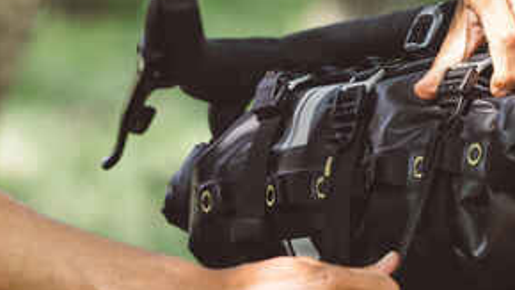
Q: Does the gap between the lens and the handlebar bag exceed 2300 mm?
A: no
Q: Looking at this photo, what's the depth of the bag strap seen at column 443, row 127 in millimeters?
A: 966 mm
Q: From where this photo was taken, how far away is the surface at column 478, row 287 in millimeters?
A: 958 mm
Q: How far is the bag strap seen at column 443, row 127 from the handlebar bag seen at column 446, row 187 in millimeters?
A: 34 mm
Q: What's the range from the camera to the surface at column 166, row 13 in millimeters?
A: 1152 mm
